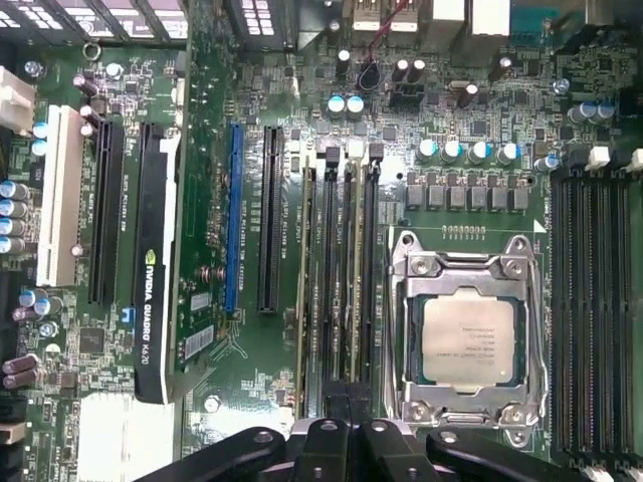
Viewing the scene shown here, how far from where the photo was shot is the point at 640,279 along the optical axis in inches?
7.68

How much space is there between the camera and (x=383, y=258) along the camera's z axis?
0.196 meters

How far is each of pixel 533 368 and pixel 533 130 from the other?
11.8 centimetres

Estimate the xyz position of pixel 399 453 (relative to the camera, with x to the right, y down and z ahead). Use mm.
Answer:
(20, 51, 97)

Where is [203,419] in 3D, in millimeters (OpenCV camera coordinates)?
(-56, 84, 192)

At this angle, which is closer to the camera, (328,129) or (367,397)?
(367,397)

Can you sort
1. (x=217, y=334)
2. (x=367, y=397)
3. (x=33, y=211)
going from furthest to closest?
(x=33, y=211)
(x=217, y=334)
(x=367, y=397)

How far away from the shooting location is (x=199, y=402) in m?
0.193

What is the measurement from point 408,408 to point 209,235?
0.122 metres

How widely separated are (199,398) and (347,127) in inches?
6.00

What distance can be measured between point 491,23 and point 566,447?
200 mm

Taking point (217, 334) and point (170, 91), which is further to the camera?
point (170, 91)

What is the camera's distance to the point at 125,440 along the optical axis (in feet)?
0.594

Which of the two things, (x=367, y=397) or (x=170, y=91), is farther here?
(x=170, y=91)

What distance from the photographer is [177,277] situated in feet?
0.414

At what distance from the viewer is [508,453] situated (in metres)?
0.099

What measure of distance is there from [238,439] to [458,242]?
14.0 centimetres

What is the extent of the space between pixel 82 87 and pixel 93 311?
0.110 m

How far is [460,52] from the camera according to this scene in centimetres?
19.1

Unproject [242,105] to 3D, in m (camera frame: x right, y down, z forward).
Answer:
(-0.039, -0.071, 0.201)

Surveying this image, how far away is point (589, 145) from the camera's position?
200 mm

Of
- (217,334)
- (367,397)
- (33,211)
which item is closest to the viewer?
(367,397)

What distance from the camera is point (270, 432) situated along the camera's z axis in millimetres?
106
